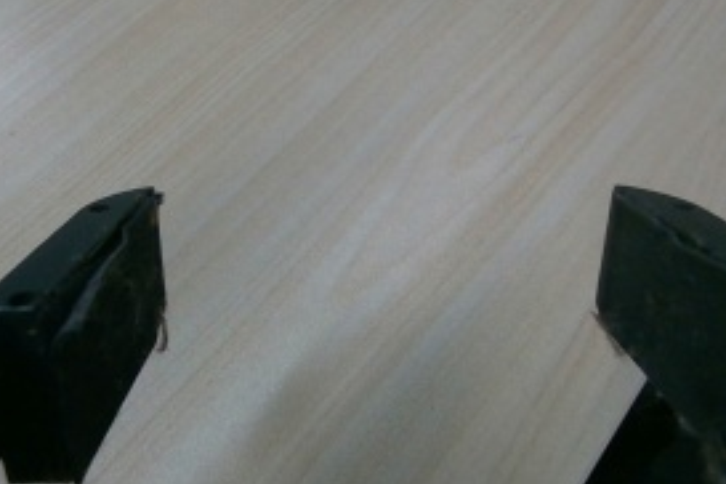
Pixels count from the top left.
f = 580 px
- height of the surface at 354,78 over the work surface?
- It's 0 cm up.
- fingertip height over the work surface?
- I'd estimate 4 cm.
